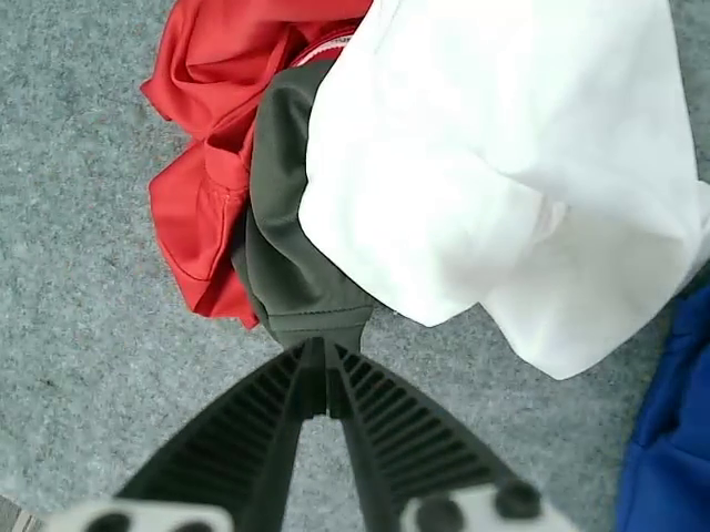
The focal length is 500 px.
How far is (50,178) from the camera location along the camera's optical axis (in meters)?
0.28

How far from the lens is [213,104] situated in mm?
231

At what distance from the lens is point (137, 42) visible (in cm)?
27.5

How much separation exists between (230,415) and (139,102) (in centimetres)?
23.3

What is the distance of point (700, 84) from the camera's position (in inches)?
9.69

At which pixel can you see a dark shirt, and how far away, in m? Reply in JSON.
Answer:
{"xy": [283, 245], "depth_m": 0.205}

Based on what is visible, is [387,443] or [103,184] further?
[103,184]

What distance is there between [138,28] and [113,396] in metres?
0.21

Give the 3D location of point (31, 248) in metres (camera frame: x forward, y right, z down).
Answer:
(0.288, -0.184, -0.011)

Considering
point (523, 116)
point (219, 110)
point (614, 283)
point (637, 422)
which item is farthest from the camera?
point (637, 422)

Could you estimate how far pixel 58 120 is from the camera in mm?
282

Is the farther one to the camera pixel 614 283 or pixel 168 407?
pixel 168 407

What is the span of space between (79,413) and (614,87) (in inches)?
12.12

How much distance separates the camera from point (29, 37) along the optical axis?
282mm

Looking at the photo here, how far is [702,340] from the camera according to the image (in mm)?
240

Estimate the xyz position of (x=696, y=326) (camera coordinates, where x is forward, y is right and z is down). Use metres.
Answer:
(0.241, 0.165, 0.028)

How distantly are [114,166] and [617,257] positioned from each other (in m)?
0.25

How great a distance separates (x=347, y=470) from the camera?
0.27 metres

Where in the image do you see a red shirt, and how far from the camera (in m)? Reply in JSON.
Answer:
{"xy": [194, 188], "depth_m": 0.238}
